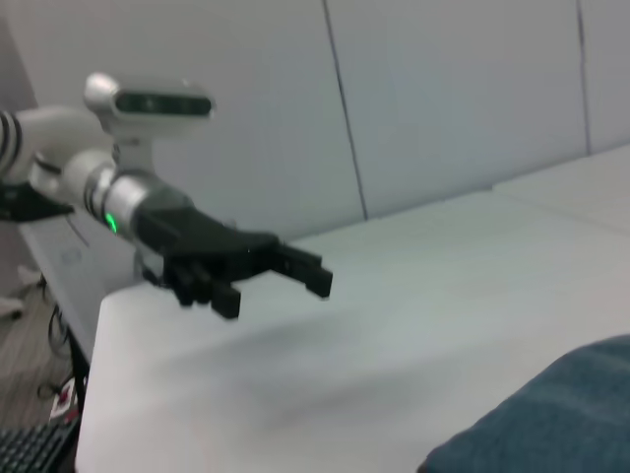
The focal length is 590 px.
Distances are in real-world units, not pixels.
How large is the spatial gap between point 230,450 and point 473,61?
63.4 centimetres

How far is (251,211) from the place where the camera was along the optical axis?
0.833 meters

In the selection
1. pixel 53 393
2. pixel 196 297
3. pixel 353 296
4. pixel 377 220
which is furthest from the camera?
pixel 53 393

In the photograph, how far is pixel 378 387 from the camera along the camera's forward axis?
0.469m

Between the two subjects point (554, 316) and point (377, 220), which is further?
point (377, 220)

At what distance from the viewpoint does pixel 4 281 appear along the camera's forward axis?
2.525 meters

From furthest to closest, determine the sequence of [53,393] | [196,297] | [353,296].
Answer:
[53,393], [353,296], [196,297]

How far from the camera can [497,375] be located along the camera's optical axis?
453mm

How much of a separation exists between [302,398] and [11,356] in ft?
6.424

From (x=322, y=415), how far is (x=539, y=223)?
415mm

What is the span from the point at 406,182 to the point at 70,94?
18.23 inches

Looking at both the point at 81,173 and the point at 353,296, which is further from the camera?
the point at 353,296

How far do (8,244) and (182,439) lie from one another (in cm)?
236.1

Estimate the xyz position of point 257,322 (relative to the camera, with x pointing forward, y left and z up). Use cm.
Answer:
(63.0, 6.8, -9.0)

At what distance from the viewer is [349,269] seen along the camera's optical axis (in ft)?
2.348

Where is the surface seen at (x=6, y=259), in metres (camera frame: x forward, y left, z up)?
(2.507, 1.312, -0.091)

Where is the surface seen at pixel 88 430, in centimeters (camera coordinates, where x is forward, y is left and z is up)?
(50.0, 19.4, -16.0)

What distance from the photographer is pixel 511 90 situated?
0.869 metres

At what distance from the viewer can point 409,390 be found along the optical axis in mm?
456

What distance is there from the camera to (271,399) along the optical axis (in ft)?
1.588

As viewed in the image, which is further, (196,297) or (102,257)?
(102,257)

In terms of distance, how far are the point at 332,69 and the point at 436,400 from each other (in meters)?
0.499

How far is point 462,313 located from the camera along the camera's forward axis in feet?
1.821
